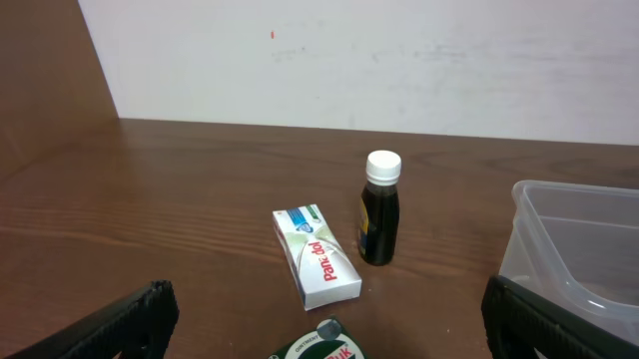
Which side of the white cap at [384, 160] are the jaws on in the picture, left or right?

left

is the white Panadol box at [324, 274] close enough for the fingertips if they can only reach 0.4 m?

yes

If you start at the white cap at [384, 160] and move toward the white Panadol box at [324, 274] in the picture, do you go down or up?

down

